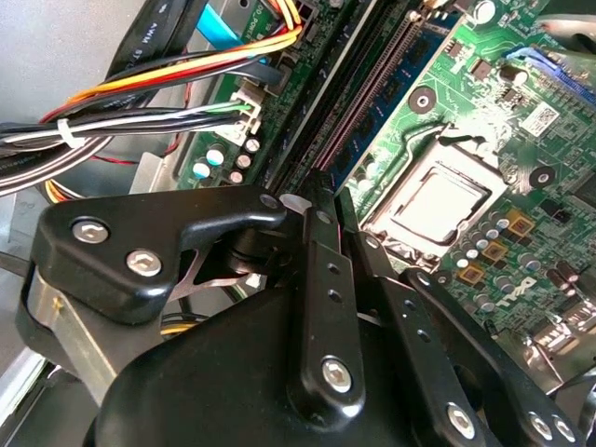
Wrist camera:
<question>What's the depth of pixel (453, 211) in this frame?
1. 70.9 centimeters
2. 18.4 centimeters
3. 28.9 centimeters
4. 45.3 centimeters</question>
<answer>2</answer>
<question>Give me the depth of pixel (199, 174).
1. 34.2 centimeters
2. 8.7 centimeters
3. 17.3 centimeters</question>
<answer>3</answer>
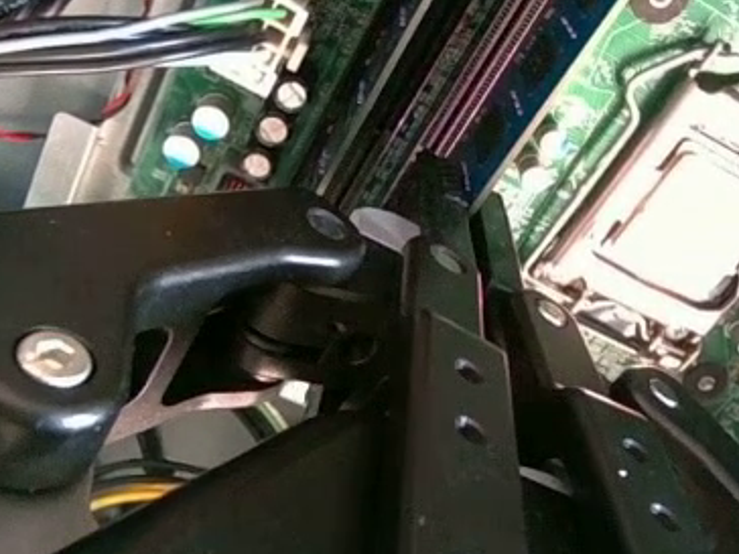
<question>What's the depth of pixel (435, 421) in this frame?
1. 2.0 centimeters
2. 4.1 centimeters
3. 18.2 centimeters
4. 8.7 centimeters</question>
<answer>4</answer>
<question>Give me the depth of pixel (662, 526).
1. 13.3 centimeters
2. 8.7 centimeters</question>
<answer>2</answer>
